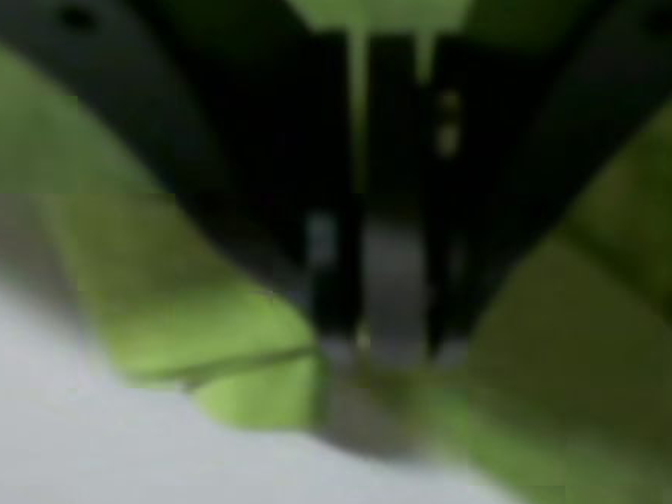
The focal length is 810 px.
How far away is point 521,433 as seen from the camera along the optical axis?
19.2cm

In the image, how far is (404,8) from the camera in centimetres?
18.1

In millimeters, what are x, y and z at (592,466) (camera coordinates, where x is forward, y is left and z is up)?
(201, -64, -54)

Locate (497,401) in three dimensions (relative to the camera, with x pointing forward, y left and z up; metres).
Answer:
(0.188, -0.038, -0.035)

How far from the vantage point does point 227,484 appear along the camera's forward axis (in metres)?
0.174

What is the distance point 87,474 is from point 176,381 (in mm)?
25

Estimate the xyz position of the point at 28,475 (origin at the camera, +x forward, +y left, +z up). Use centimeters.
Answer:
(15.9, 5.9, -4.3)

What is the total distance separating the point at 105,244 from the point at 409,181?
0.264 feet

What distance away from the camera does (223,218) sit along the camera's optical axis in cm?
8.9

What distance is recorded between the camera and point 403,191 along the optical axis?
96mm

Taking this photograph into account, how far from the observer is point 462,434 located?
0.634ft

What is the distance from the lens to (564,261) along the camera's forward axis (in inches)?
7.79

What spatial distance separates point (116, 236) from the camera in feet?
0.512

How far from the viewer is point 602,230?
0.684ft
